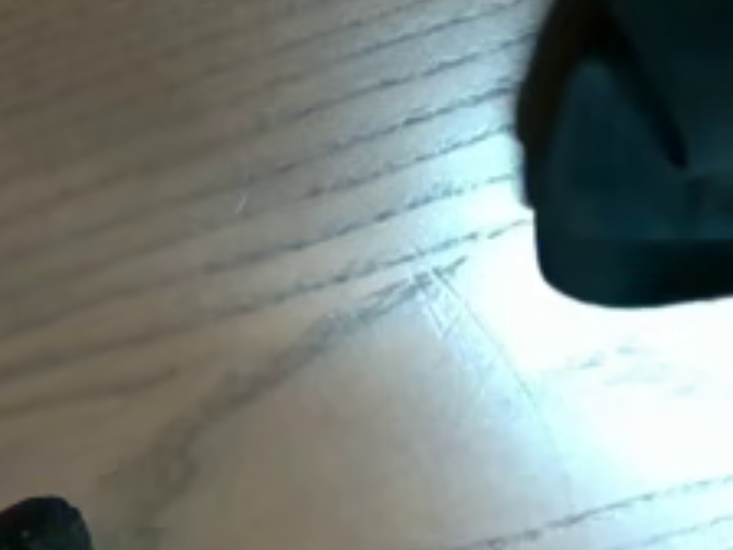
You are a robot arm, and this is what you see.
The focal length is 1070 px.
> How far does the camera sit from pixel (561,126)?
19cm
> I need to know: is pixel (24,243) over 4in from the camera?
Yes
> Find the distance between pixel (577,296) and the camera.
21cm
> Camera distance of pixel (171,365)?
22cm
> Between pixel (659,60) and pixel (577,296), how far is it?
6cm
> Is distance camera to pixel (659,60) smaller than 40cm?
Yes
